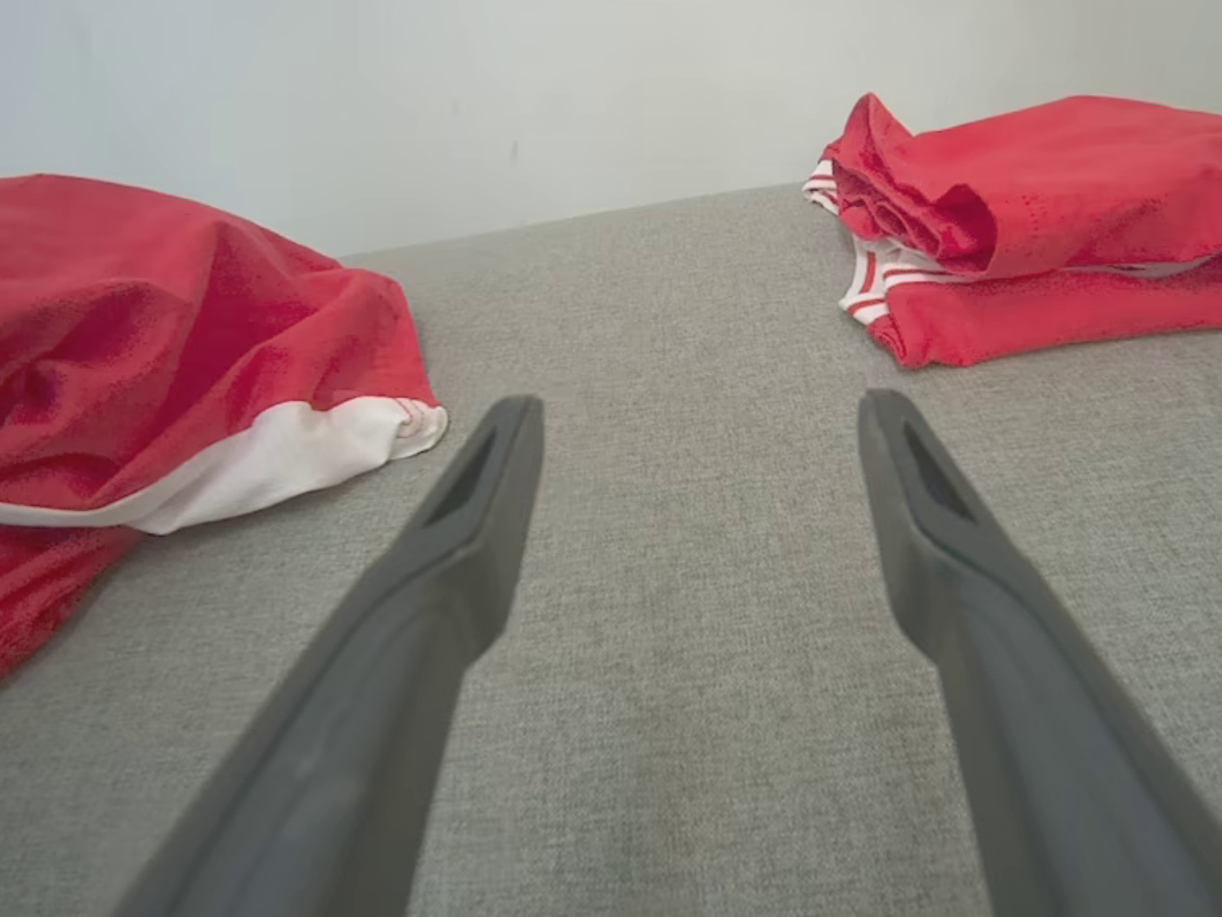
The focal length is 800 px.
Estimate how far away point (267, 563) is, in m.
0.23
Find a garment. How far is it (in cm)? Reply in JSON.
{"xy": [47, 353], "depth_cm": 21.0}
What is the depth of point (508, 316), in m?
0.34
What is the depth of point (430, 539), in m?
0.09
